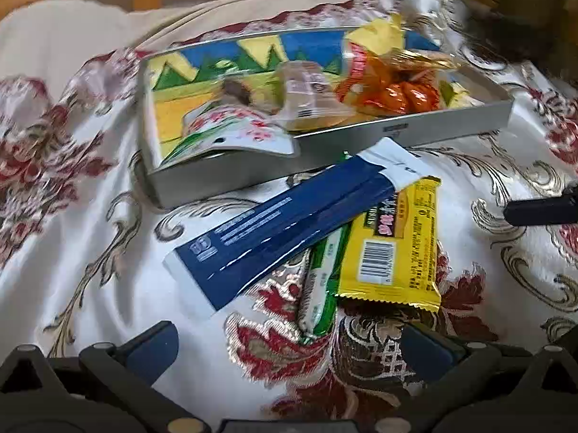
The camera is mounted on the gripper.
Suppose the picture is drawn on a screen starting at its bottom row. Which shows up first, the long blue packet at (287, 223) or the white pouch?

The long blue packet

If a text caption were centered exactly between the long blue packet at (287, 223) and the yellow bar, on which side of the caption would the long blue packet at (287, 223) be: left or right?

Left

If a scanner read this picture from top to bottom, which of the long blue packet at (287, 223) or the white pouch would get scanned first?

The white pouch

Suppose the image were accidentally flipped top-to-bottom. On which side of centre would the beige pillow at (63, 33) then be, right or left?

Left

To narrow the gap between the yellow bar and the long blue packet at (287, 223) by nudging only the long blue packet at (287, 223), which side of the long blue packet at (287, 223) do you touch, right or left, in the camera's view?

Left

